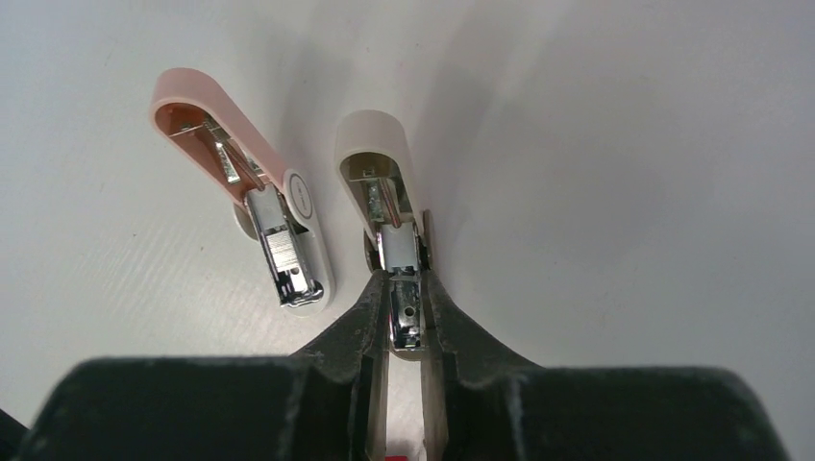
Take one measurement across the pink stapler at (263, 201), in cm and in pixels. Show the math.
Real span ≈ 10.8 cm
Endpoints: (169, 69), (331, 296)
Span in the image = √((331 - 169)² + (296 - 69)²) = 279 px
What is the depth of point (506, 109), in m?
0.182
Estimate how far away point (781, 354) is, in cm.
17.0
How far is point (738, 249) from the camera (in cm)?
17.1
